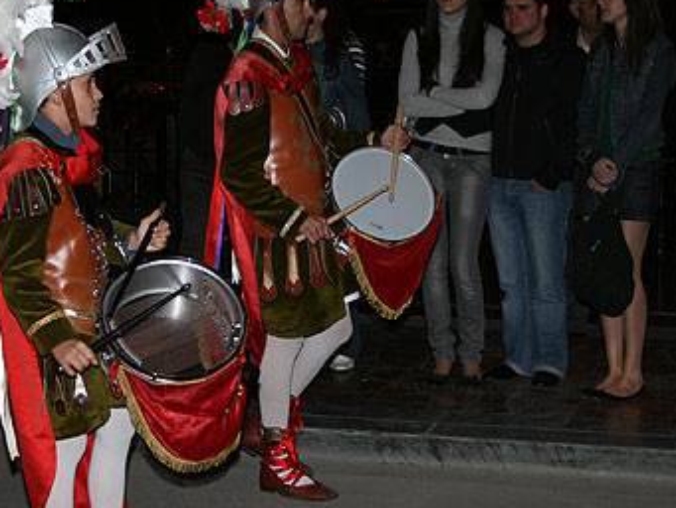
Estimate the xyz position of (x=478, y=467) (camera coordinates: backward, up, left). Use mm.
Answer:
(-7139, -1068, -705)

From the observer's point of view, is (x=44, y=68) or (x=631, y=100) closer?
(x=44, y=68)

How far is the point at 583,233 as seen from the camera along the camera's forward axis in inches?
311

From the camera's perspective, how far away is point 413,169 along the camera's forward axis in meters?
6.79

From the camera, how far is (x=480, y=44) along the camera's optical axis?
26.6 ft

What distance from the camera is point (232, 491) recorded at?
22.1 ft

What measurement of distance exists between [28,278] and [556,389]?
4286mm

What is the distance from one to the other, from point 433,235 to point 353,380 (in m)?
2.04

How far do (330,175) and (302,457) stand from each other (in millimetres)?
1646

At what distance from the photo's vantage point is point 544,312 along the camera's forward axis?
8.35 metres

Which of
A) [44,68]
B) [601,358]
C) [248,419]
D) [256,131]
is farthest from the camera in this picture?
[601,358]

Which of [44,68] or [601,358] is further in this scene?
[601,358]

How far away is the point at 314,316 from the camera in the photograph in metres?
6.46

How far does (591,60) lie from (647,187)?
81cm

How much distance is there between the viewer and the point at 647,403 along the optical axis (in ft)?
25.7

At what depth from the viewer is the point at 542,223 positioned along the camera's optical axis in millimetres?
8331

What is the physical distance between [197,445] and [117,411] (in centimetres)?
36

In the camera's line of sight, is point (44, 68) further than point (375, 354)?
No

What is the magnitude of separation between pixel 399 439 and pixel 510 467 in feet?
1.92

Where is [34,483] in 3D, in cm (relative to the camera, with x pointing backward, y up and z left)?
(-486, -79, 104)

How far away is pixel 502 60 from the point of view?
817 centimetres

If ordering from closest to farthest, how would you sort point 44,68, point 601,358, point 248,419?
1. point 44,68
2. point 248,419
3. point 601,358

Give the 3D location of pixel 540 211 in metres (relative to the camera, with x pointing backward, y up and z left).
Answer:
(-8.31, 0.25, -1.18)
